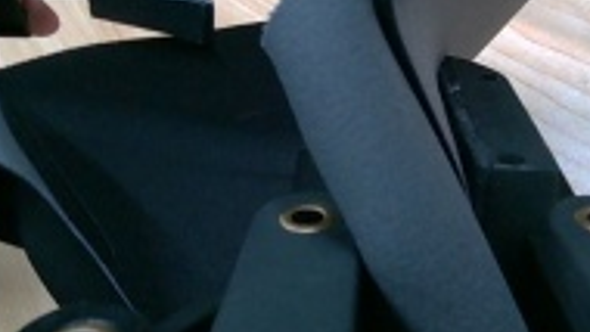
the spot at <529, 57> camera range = 258 mm
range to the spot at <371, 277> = 71 mm
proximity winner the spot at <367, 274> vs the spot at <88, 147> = the spot at <367, 274>
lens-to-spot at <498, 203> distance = 76 mm
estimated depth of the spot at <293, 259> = 70 mm
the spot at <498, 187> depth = 75 mm
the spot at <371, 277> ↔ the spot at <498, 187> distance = 18 mm
